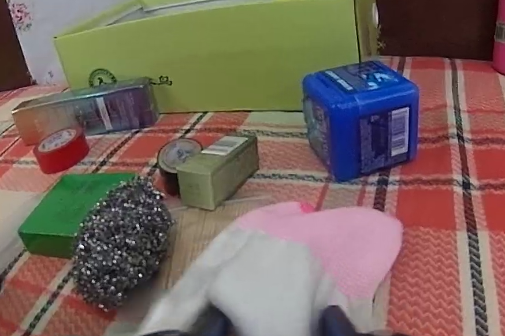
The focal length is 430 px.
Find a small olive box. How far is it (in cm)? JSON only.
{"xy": [212, 174], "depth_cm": 23.3}
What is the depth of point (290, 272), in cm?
13.7
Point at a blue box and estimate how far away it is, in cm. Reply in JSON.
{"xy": [360, 108], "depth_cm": 22.9}
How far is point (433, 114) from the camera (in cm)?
29.9
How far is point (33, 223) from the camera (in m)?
0.228
